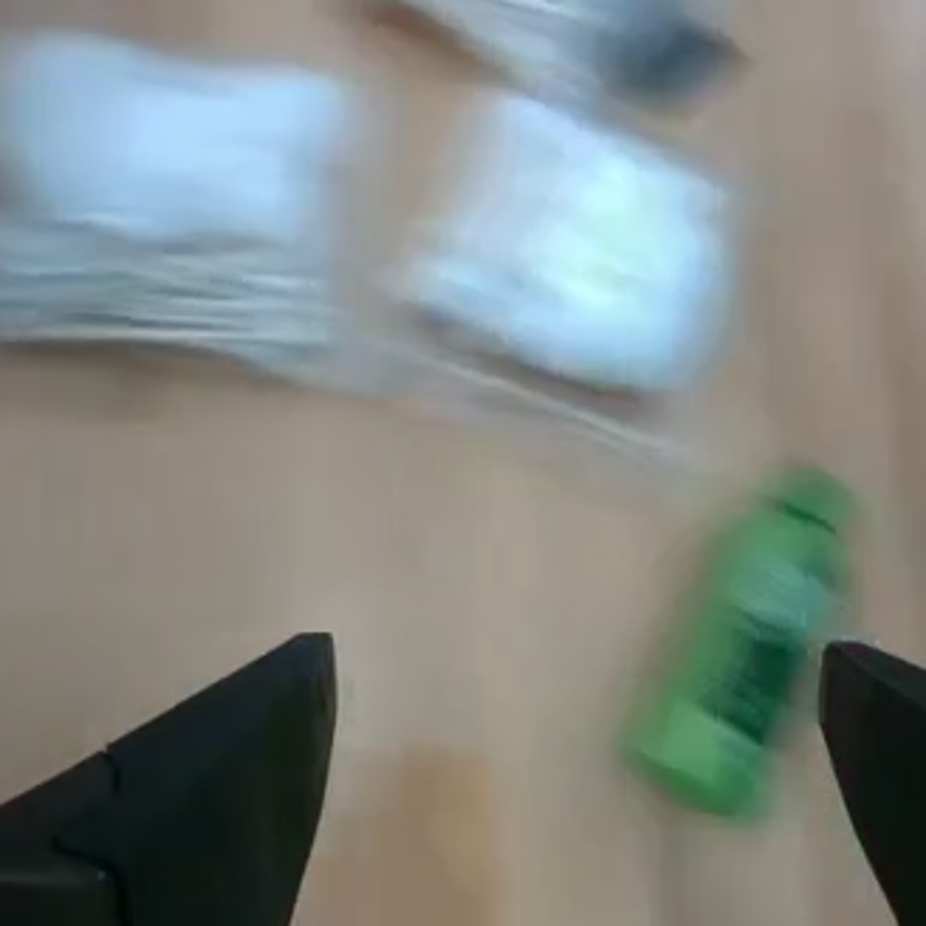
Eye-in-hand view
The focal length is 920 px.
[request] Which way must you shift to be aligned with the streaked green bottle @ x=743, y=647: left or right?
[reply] Right, no doubt.
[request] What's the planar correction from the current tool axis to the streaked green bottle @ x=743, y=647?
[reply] It's 5.2 centimetres right and 5.5 centimetres down in the gripper's frame.
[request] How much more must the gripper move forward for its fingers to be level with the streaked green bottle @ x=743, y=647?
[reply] About 11.0 centimetres.
